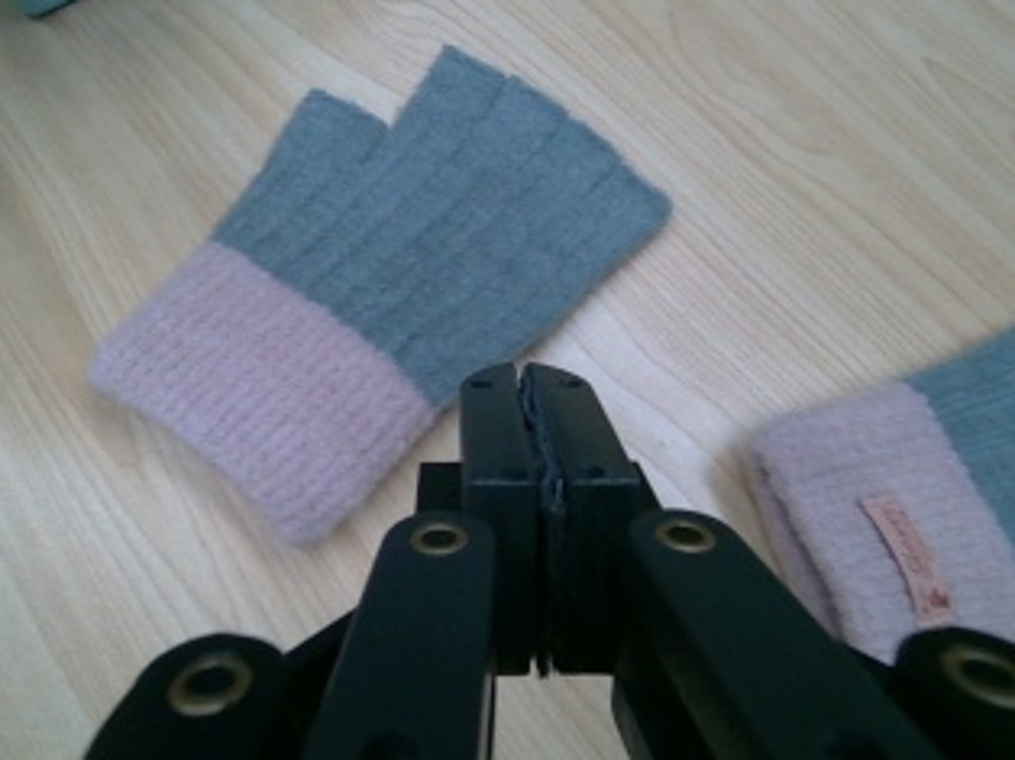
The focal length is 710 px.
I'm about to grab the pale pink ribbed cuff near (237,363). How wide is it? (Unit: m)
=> 0.049 m
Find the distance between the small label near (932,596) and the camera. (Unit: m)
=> 0.175 m
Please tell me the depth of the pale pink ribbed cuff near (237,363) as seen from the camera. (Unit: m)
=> 0.188 m
